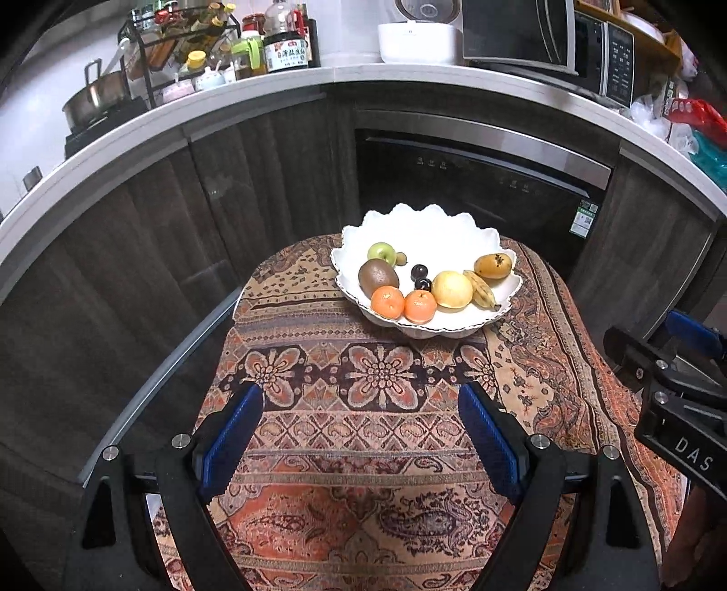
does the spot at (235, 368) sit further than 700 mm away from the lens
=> no
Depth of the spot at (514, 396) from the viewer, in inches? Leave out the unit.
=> 11.9
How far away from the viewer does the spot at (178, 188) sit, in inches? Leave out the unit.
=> 13.2
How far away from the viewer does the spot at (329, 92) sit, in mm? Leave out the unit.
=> 504
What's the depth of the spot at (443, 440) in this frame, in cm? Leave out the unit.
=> 27.9
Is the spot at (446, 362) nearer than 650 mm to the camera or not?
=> yes
